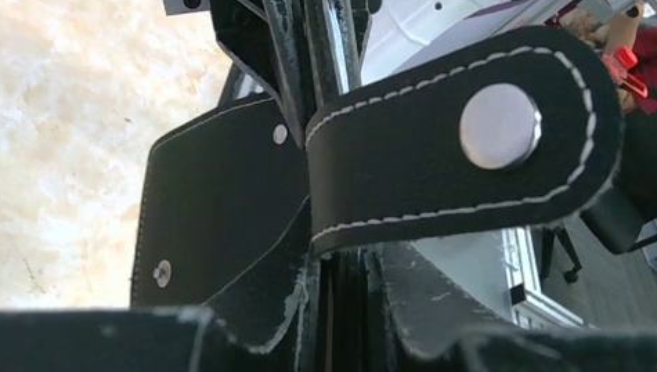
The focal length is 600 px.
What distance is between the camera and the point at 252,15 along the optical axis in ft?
0.62

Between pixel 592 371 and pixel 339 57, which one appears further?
pixel 339 57

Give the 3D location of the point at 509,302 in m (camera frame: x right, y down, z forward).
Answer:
(0.272, 0.173, 0.908)

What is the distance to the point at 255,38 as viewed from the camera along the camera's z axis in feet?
0.62

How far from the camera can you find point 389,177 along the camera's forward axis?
8.8 centimetres

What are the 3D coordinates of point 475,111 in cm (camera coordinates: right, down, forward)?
(2.0, -1.0, 7.9)

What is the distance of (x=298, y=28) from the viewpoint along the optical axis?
5.76 inches

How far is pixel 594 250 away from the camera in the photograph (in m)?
3.28

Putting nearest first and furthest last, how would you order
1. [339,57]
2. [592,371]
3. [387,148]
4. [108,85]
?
[592,371] → [387,148] → [339,57] → [108,85]

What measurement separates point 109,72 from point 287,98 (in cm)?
54.5

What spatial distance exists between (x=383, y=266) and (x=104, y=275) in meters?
0.47

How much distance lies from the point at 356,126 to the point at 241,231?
0.08 m

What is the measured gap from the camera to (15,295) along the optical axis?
0.47 meters

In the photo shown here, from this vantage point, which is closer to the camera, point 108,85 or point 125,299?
point 125,299

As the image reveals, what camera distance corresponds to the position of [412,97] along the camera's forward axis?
8.7 cm

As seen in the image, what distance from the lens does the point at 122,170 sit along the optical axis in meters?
0.59

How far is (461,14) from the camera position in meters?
0.53

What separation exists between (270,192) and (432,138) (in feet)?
0.27

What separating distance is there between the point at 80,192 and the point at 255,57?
0.41 metres

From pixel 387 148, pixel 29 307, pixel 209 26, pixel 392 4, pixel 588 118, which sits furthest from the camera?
pixel 209 26

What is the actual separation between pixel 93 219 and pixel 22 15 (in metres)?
0.23

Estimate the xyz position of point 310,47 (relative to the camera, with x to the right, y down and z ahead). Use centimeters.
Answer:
(-0.4, -3.3, 14.1)
